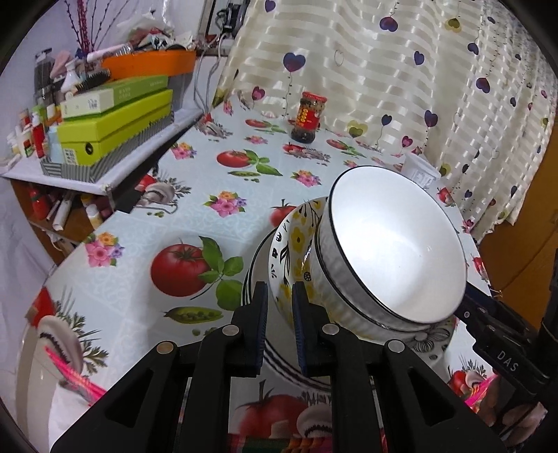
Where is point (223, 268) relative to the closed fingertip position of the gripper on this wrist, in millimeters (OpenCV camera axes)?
(-59, 2, 97)

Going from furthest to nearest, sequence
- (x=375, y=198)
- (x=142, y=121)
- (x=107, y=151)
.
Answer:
(x=142, y=121) → (x=107, y=151) → (x=375, y=198)

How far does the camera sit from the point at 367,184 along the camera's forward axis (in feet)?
0.464

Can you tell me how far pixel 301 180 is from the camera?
15.28 inches

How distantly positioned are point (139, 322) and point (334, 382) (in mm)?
187

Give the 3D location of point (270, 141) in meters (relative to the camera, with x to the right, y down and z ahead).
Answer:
(-0.018, -0.226, 0.491)

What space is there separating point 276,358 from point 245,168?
1.076 feet

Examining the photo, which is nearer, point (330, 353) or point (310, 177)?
point (330, 353)

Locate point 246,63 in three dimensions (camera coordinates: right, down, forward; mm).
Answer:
(-94, -523, 500)

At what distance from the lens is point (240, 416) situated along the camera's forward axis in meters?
0.127

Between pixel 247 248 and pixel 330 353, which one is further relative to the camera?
pixel 247 248

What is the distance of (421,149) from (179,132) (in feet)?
2.764

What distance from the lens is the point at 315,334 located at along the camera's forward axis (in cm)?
7.7

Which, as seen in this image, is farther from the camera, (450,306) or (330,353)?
(450,306)

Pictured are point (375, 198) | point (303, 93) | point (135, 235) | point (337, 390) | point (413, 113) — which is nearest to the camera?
point (337, 390)

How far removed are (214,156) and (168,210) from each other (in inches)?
6.67

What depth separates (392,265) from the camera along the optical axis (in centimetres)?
14.0

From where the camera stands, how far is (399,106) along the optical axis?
54.2cm

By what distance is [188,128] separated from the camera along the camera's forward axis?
1.812 feet

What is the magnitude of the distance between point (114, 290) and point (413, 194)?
295mm

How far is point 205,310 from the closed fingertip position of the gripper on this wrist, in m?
0.099

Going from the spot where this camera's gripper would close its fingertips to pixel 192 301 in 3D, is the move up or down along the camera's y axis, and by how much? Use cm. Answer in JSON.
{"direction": "down", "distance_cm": 3.2}

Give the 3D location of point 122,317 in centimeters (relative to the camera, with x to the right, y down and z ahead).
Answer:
(-15.0, 8.1, 15.7)

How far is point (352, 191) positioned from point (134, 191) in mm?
308

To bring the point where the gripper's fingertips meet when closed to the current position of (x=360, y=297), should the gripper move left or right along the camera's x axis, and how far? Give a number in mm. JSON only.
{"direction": "right", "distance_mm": 38}

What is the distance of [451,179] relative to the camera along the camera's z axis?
66.2cm

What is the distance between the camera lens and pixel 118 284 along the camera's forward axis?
0.583ft
